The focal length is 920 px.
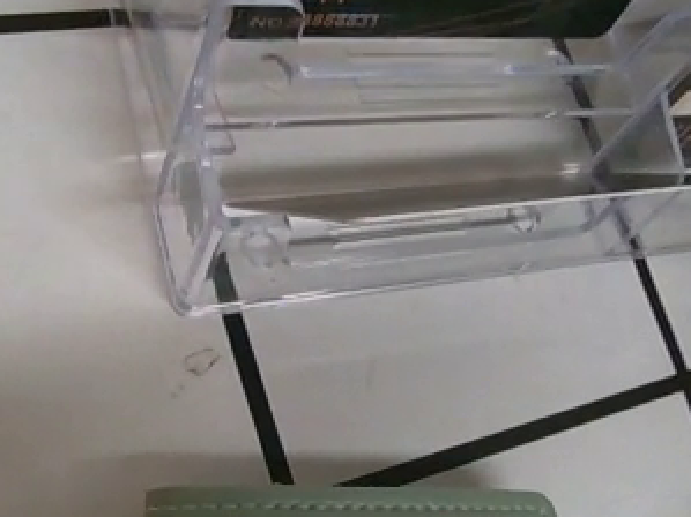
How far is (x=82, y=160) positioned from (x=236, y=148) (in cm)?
3.0

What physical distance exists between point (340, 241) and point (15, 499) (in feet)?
0.255

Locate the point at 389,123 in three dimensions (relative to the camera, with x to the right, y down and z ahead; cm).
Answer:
(0.9, -2.9, 19.8)

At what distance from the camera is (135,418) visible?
156 mm

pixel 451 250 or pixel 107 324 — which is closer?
pixel 107 324

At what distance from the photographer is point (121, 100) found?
6.92 inches

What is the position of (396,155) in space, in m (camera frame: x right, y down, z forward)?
(0.011, -0.021, 0.196)

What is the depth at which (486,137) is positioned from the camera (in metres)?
0.207

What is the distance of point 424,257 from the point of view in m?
0.190

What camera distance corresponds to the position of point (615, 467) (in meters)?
0.190

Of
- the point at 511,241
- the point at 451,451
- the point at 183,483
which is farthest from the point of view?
the point at 511,241

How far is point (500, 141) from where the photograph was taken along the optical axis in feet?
0.681

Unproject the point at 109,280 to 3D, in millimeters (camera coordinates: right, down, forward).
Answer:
(-42, 4, 162)

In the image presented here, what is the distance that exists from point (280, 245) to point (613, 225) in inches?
3.24

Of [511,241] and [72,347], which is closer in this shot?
[72,347]

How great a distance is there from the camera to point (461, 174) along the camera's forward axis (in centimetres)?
20.1

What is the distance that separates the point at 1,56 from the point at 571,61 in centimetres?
12.5

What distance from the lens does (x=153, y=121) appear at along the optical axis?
0.177 metres

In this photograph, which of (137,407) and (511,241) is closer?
(137,407)

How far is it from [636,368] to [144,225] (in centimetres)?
11.1

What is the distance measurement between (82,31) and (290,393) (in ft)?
0.260

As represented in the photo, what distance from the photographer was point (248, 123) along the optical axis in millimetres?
184

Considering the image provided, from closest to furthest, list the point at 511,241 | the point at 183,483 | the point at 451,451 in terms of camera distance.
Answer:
the point at 183,483
the point at 451,451
the point at 511,241
